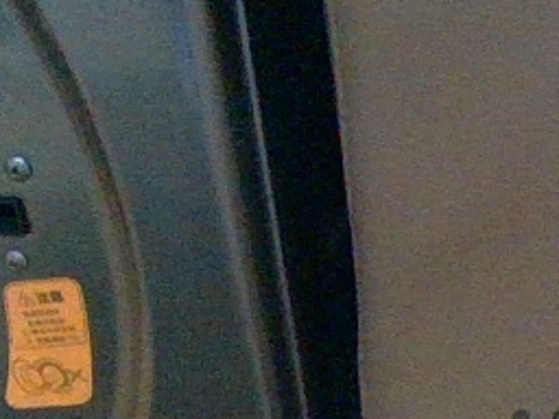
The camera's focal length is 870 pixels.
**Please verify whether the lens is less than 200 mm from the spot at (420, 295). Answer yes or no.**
No.

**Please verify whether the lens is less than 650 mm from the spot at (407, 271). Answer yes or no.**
Yes.

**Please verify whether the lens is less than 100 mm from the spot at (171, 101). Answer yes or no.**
No.

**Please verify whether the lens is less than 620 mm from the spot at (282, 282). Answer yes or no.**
Yes.

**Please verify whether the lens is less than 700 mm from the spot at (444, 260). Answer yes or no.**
Yes.

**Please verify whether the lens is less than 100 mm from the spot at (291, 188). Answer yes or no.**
No.

